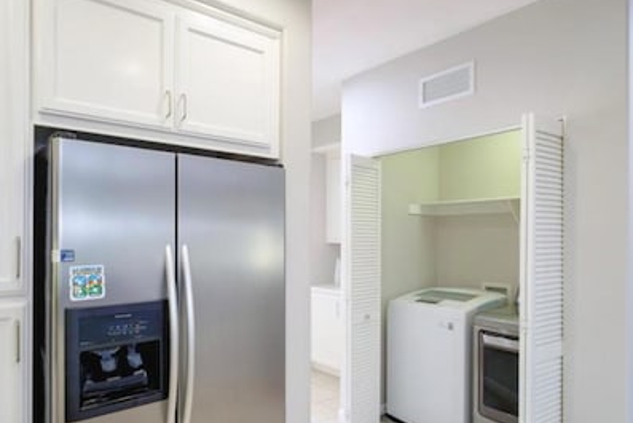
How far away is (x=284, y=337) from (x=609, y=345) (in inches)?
62.3

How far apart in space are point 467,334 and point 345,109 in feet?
6.72

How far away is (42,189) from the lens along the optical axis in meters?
1.48

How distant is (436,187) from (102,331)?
319cm

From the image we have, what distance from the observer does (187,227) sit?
1.66 meters

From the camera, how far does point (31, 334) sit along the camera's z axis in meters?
1.43

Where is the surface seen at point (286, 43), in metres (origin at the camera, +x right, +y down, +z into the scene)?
(-0.14, -0.80, 2.11)

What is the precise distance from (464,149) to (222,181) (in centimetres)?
268

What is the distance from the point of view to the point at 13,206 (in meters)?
1.41

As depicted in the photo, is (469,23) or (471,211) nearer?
(469,23)

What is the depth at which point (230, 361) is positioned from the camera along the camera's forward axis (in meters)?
1.75

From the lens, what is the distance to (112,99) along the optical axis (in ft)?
5.27

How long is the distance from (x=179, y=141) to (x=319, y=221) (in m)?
3.47

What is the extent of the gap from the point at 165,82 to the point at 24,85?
47 cm

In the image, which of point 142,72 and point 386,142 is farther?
point 386,142

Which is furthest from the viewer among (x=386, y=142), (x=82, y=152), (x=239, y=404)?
(x=386, y=142)

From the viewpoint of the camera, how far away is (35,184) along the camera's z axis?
1.48m

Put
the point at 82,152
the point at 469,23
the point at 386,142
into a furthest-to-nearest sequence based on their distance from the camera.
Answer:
the point at 386,142, the point at 469,23, the point at 82,152

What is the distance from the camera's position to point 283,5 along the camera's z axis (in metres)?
2.12

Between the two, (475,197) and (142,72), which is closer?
(142,72)

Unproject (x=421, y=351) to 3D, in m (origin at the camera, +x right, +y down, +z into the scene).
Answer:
(0.79, 1.05, 3.17)

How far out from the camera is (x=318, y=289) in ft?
15.7

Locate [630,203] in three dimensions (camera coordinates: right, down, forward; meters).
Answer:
(1.50, -0.03, 2.06)
